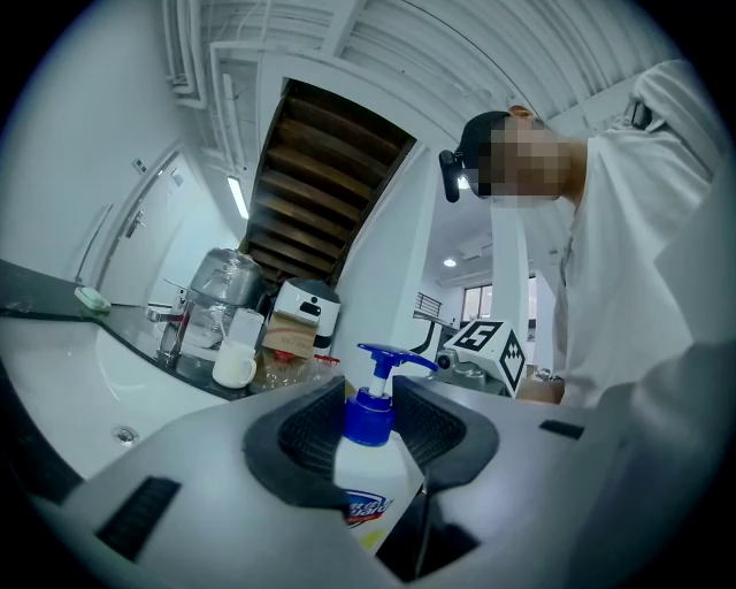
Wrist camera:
point (317, 155) observed depth: 1.44 meters
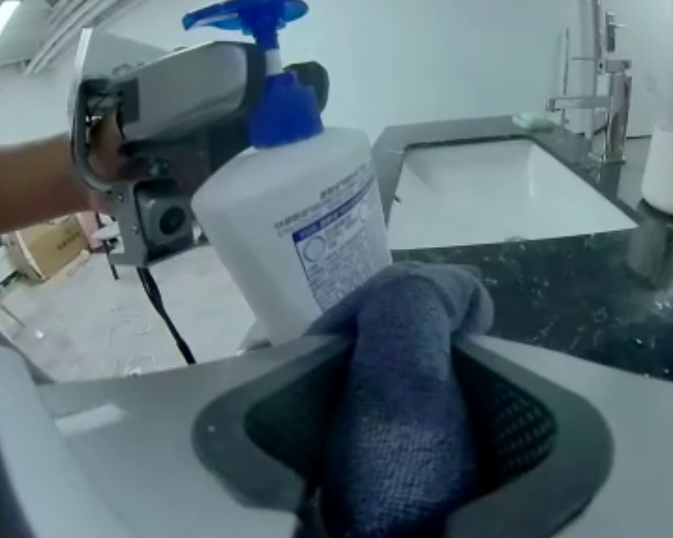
the dark blue cloth at (398, 432) observed depth: 0.07 meters
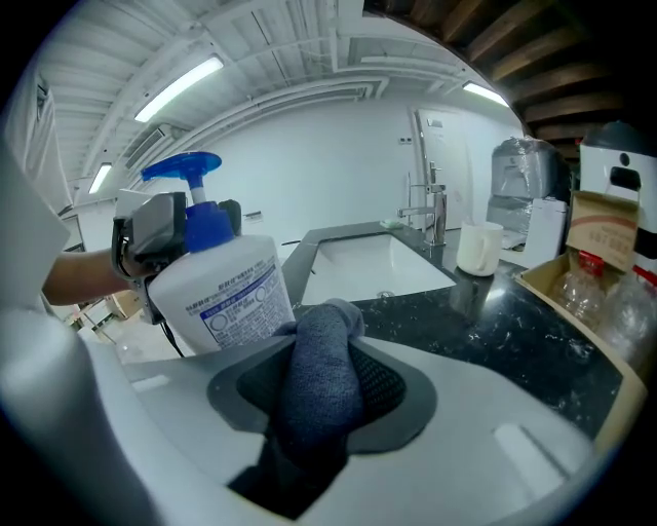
point (331, 377) observed depth: 0.06 meters
